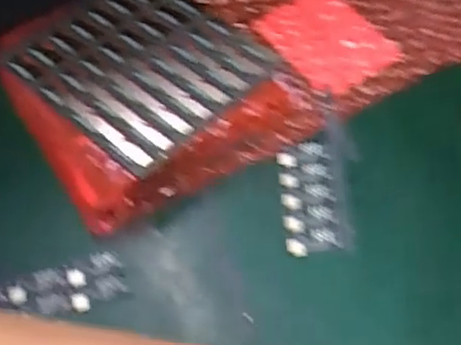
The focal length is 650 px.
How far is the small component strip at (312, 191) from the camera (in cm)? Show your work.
Edges: (302, 142), (320, 252)
Physical size ≈ 5.4 cm
Size in pixels = √((320 − 302)² + (252 − 142)²) = 111 px
Distance from the camera = focal length × physical size / size in pixels = 650 × 5.4 / 111 = 31.6 cm
